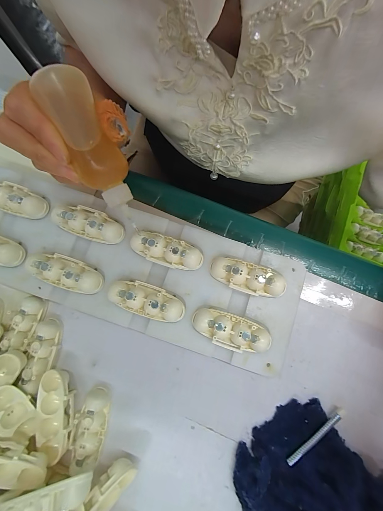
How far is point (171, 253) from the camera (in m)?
0.194
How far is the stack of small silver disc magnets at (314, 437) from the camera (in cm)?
18.8
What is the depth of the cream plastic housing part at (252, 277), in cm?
19.6
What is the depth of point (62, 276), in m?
0.189
